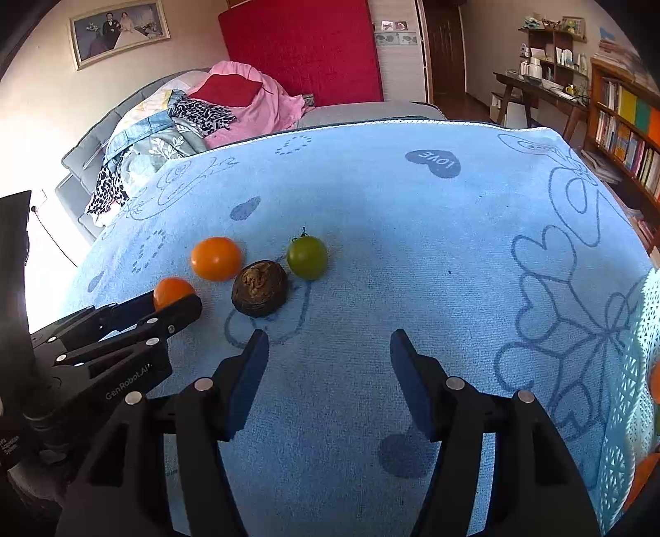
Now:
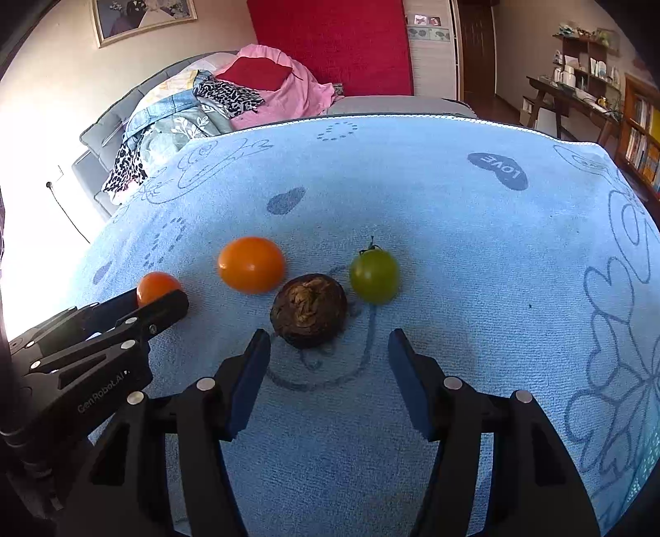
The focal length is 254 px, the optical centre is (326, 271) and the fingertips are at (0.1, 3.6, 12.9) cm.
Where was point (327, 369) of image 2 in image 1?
[272, 331]
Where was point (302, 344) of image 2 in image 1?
[254, 314]
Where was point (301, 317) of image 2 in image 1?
[252, 292]
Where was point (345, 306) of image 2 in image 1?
[287, 283]
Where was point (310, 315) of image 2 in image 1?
[258, 289]
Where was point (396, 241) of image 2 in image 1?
[328, 229]
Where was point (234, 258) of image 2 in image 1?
[202, 254]
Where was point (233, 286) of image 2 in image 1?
[203, 277]
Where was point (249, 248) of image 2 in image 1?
[213, 245]
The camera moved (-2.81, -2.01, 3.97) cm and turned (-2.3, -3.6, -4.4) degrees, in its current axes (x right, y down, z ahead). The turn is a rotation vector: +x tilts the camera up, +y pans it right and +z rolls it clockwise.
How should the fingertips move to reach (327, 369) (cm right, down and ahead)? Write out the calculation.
In image 1: (272, 331)
Lens distortion: small
Without the rotation = (272, 331) rotated by (2.3, 3.6, 4.4) degrees = (285, 316)
Shift in y = 316 - 369 = -53 px
Pixels from centre = 316 - 271 = 45 px
Depth = (focal length × move down - pixels from centre × move ahead) / shift = (254 × (-2.01) - 45 × 3.97) / (-53) = (-510.54 - 178.65) / (-53) = -689.19 / (-53) = 13.0 cm
Right of the camera ≈ 0.0 cm
Down from the camera ≈ 5.3 cm
From the fingertips = (right, down, depth) - fingertips = (0.0, 5.3, 13.0) - (0.1, 3.6, 12.9) = (-0.1, 1.7, 0.1) cm
Would the fingertips close on that exact spot? maybe
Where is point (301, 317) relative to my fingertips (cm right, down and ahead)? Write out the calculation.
In image 1: (252, 292)
Lens distortion: small
Without the rotation = (252, 292) rotated by (2.3, 3.6, 4.4) degrees = (268, 276)
Shift in y = 276 - 317 = -41 px
Pixels from centre = 276 - 271 = 5 px
Depth = (focal length × move down - pixels from centre × move ahead) / shift = (254 × (-2.01) - 5 × 3.97) / (-41) = (-510.54 - 19.85) / (-41) = -530.39 / (-41) = 12.9 cm
Right of the camera = (x - centre x) × depth / focal length = (301 - 326) × 12.9 / 254 = -1.3 cm
Down from the camera = (y - centre y) × depth / focal length = (317 - 271) × 12.9 / 254 = 2.3 cm
From the fingertips = (right, down, depth) - fingertips = (-1.3, 2.3, 12.9) - (0.1, 3.6, 12.9) = (-1.4, -1.3, 0.0) cm
Would the fingertips close on that exact spot? maybe
